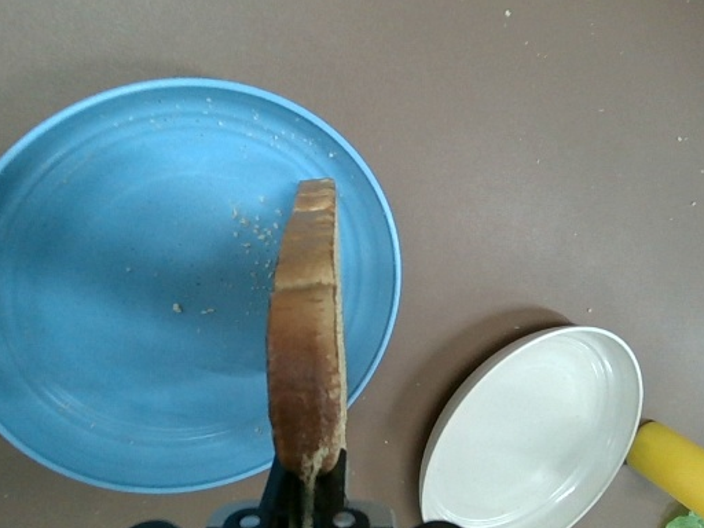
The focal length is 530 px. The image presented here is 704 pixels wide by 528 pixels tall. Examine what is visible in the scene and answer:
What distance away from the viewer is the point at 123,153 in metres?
0.23

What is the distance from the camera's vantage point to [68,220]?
0.23 m

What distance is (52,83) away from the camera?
216 mm

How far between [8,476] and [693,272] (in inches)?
19.49

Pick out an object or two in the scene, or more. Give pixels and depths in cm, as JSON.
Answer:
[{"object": "toast", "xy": [307, 341], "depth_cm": 12.9}]

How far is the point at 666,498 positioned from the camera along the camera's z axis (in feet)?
1.80

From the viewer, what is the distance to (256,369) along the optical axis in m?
0.28

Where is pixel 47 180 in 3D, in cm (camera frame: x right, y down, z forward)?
(-12.5, -3.4, 21.5)

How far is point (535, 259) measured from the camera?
1.176 ft

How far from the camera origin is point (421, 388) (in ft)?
1.16

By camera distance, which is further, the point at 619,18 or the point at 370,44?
the point at 619,18

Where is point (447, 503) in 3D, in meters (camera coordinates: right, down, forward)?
(0.070, 0.177, 0.388)

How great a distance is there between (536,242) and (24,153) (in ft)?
0.96

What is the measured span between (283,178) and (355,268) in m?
0.06

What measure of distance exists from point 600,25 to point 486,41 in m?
0.08

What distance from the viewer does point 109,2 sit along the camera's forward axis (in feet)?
0.71

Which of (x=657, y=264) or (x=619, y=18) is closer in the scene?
(x=619, y=18)

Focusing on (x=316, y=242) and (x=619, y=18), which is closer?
(x=316, y=242)
